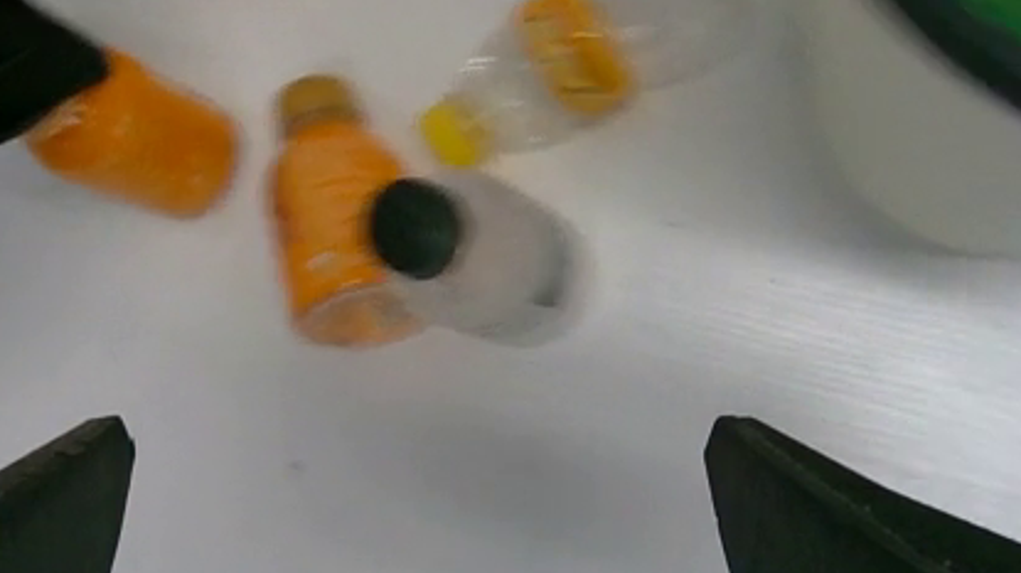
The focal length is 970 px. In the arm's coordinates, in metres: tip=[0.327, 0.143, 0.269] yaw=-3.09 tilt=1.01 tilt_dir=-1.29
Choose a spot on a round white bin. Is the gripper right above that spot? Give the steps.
Round white bin: at (933, 173)
Where the gripper would land: (646, 423)
Gap right in the image: about 0.117 m
Gap up in the image: about 0.097 m
Image right, in the arm's axes = (cos(yaw), sin(yaw)) = (cos(-3.09), sin(-3.09)) = (-0.999, -0.052)
Image up, in the arm's axes = (-sin(yaw), cos(yaw)) = (0.052, -0.999)
Move = gap right * image right + gap up * image up = 0.117 * (-0.999, -0.052) + 0.097 * (0.052, -0.999) = (-0.112, -0.103) m
Target = tip + move = (0.327, 0.143) + (-0.112, -0.103) = (0.215, 0.040) m
Distance to move = sqrt((-0.112)^2 + (-0.103)^2) = 0.152 m
Lined up (within 0.02 m)? 0.152 >= 0.02, so no
